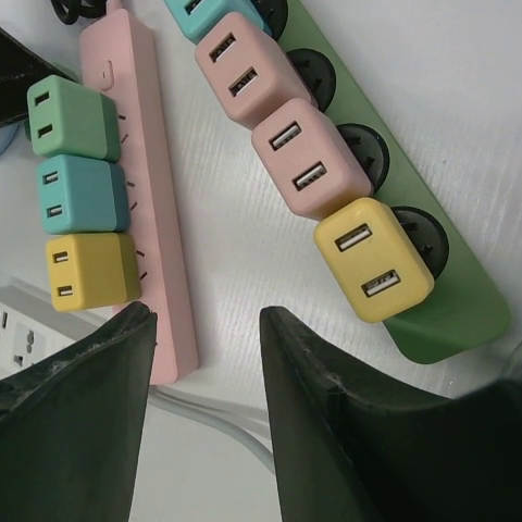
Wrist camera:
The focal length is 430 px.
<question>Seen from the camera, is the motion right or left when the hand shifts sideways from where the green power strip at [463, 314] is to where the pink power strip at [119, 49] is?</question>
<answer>left</answer>
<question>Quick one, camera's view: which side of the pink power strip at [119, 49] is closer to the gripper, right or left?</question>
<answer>right</answer>
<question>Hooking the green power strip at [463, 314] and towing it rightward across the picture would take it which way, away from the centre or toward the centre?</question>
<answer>away from the centre</answer>
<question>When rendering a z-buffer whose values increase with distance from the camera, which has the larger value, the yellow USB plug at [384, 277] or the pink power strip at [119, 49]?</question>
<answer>the pink power strip</answer>
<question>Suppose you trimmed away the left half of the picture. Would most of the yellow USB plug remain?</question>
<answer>yes</answer>
